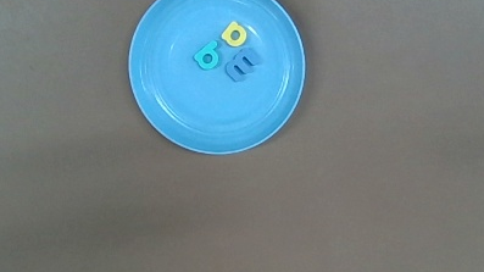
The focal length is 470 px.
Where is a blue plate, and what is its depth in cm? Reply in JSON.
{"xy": [220, 99], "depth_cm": 55.8}
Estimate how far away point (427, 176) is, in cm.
58.3
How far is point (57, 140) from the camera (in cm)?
56.8
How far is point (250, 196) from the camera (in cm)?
58.5
